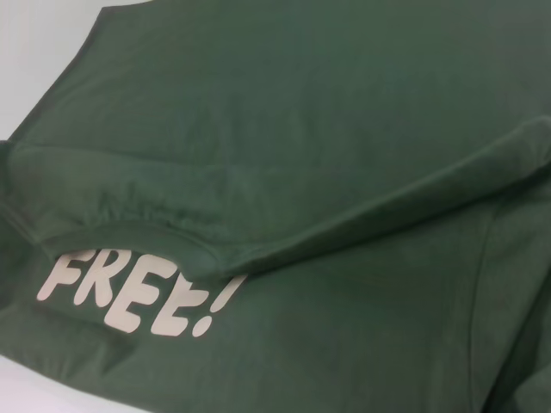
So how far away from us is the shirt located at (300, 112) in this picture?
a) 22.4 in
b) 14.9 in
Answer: b
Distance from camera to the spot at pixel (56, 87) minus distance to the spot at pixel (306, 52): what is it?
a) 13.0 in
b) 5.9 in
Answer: b
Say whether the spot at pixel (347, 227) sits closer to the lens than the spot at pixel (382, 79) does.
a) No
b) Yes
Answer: b
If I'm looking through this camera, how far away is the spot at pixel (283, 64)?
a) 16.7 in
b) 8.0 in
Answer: a
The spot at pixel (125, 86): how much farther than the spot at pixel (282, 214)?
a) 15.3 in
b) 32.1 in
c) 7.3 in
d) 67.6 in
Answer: c
